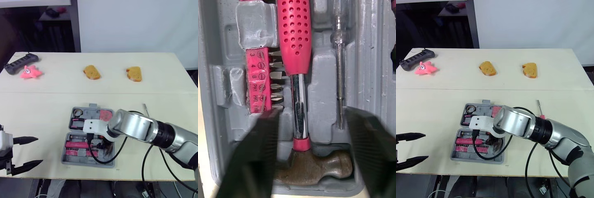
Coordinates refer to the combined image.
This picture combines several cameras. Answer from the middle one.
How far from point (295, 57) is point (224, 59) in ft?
0.191

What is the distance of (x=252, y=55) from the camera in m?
0.115

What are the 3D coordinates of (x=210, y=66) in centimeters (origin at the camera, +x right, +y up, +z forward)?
(-6.5, 2.5, 12.0)

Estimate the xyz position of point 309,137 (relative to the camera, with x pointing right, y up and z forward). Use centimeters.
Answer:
(0.9, -2.8, 11.9)

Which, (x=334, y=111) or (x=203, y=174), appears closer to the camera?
(x=334, y=111)

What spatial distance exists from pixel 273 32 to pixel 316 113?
0.065 m

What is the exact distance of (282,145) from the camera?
0.410 feet

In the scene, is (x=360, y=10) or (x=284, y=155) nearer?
(x=360, y=10)

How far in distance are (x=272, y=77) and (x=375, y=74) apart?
0.230 ft

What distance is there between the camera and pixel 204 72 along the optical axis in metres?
0.120

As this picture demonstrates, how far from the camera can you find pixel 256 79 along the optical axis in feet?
0.382

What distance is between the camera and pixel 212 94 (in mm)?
123

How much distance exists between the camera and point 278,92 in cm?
12.0

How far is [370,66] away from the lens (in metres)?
0.103

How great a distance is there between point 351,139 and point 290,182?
0.182 feet

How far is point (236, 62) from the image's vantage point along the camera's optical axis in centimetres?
12.4

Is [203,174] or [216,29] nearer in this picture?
[216,29]
